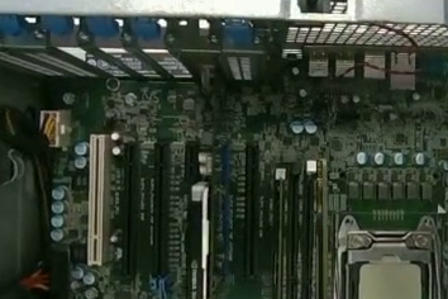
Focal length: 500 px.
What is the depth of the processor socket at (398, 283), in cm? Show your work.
Physical size ≈ 7.1 cm
Endpoints: (339, 283), (439, 283)
Size in the image = 439 - 339 = 100 px
Distance from the camera = focal length × physical size / size in the image = 500 × 7.1 / 100 = 35.5 cm
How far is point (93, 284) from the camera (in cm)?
33.8
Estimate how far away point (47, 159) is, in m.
0.33
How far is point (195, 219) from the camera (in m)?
0.28
